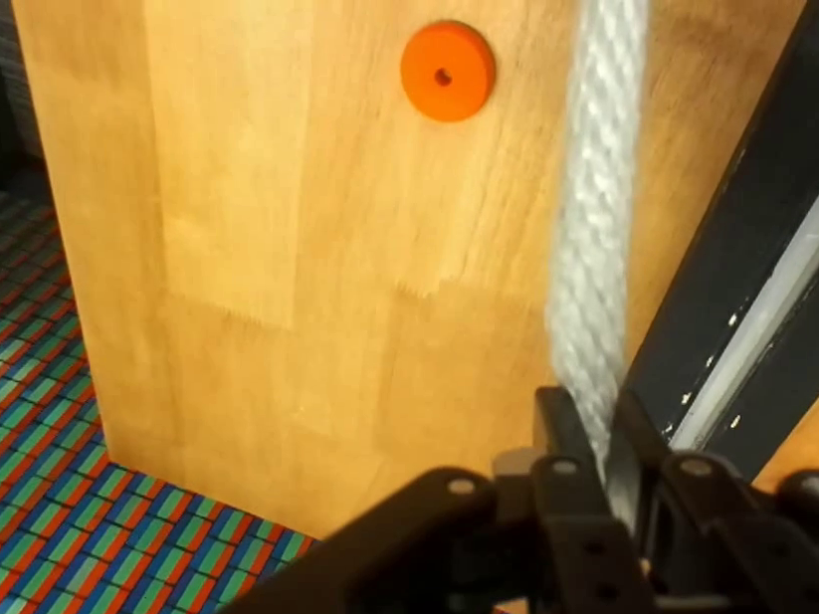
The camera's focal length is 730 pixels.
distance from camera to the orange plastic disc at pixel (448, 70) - 0.287 m
